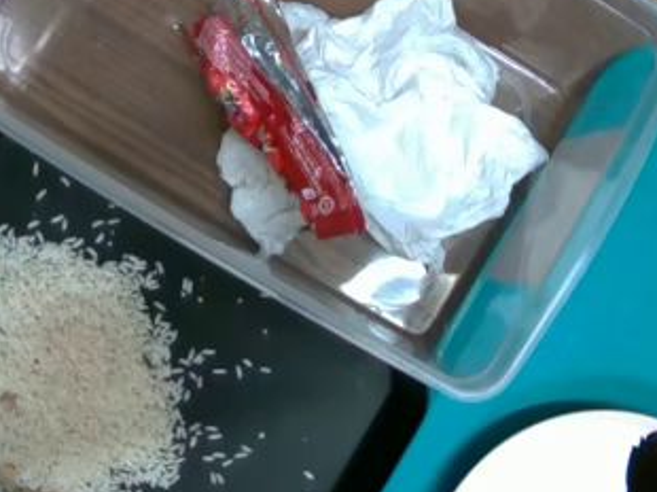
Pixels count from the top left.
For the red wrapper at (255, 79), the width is 0.04 m.
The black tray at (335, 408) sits 0.36 m from the camera.
